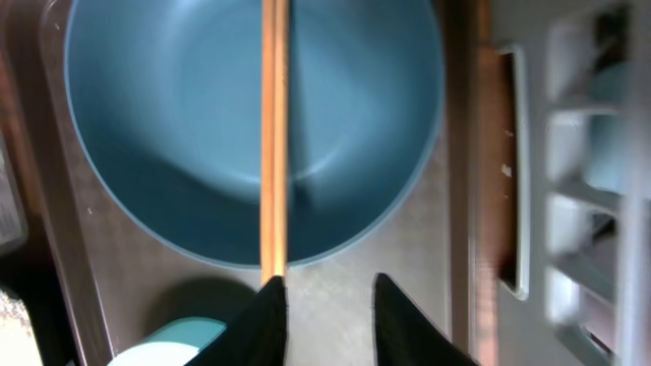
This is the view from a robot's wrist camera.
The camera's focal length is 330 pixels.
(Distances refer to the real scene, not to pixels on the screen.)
the spot at pixel (265,82) ↔ the spot at pixel (76,104) distance: 0.105 m.
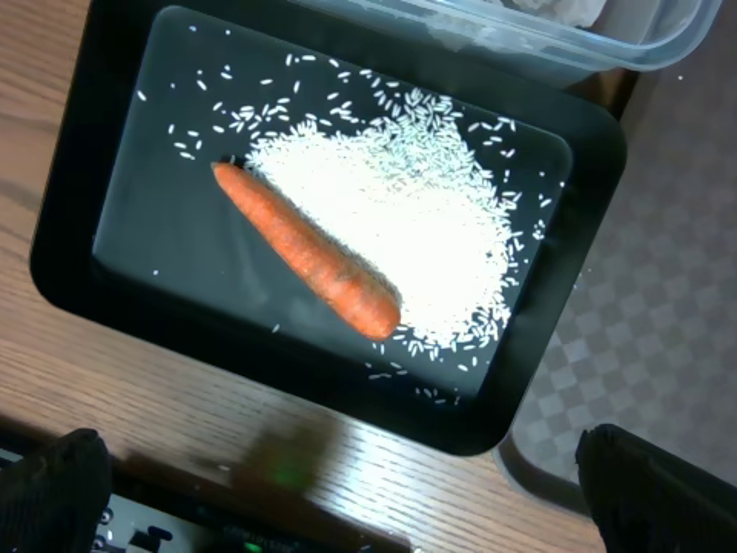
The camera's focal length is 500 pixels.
the spot at pixel (131,398) ↔ the spot at pixel (66,321) distance: 0.063 m.
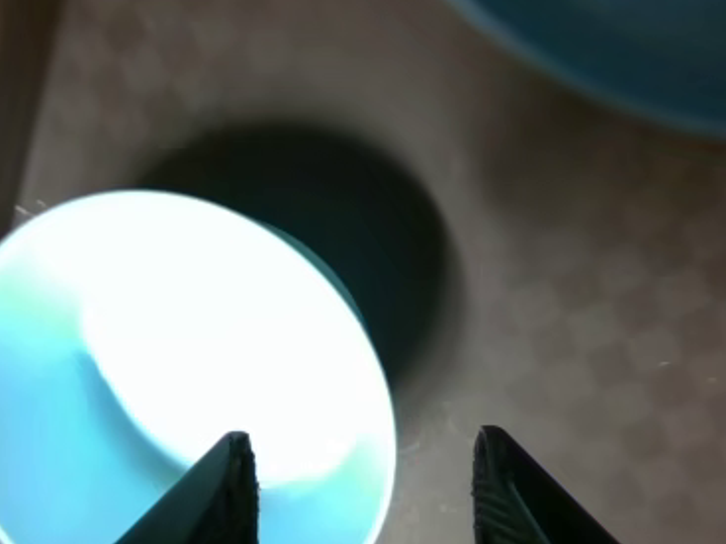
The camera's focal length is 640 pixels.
the spot at pixel (562,299) ↔ the spot at pixel (711,364) distance: 0.045 m.
